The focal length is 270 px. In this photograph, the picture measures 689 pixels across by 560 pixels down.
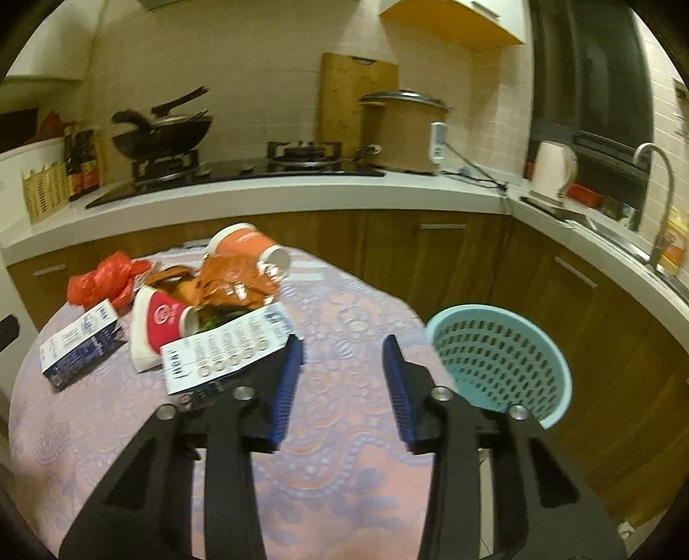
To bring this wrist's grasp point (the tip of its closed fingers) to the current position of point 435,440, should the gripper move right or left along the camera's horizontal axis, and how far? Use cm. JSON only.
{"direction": "right", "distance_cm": 2.6}

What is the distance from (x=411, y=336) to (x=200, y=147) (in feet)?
3.14

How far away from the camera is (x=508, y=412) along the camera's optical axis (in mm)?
65

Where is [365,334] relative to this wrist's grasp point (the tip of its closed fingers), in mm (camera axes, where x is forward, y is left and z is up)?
(170, -24, -26)

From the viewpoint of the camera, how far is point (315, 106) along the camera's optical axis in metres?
0.84

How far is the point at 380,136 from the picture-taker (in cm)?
64.4

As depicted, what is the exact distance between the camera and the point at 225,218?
433 millimetres

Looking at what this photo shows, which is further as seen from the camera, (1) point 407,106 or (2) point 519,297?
(2) point 519,297

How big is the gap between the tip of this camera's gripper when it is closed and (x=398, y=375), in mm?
40

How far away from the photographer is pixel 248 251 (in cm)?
33.5

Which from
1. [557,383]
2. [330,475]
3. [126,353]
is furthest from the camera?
[557,383]

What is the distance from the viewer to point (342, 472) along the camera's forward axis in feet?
0.53

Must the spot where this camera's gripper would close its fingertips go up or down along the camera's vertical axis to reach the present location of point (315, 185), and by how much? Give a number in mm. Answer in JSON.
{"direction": "up", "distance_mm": 204}

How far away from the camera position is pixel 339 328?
30.2cm

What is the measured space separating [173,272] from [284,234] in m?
0.25

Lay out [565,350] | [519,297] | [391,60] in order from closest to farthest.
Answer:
[565,350]
[519,297]
[391,60]

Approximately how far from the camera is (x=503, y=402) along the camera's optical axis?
1.421 feet

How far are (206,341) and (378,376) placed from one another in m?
0.17

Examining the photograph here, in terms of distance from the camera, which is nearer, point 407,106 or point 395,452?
point 395,452

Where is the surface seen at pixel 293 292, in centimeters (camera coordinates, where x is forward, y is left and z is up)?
(34.8, 6.7, -1.6)

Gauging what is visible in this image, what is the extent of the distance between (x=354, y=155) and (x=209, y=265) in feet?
2.05

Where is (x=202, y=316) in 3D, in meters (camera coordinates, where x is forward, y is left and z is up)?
(0.266, 0.159, -0.041)

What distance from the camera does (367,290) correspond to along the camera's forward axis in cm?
37.4

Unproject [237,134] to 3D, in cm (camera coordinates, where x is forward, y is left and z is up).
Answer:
(81.3, 39.0, 53.4)

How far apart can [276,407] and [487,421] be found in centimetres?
6.8

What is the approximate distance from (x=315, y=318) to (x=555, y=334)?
630 millimetres

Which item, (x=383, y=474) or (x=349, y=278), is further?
(x=349, y=278)
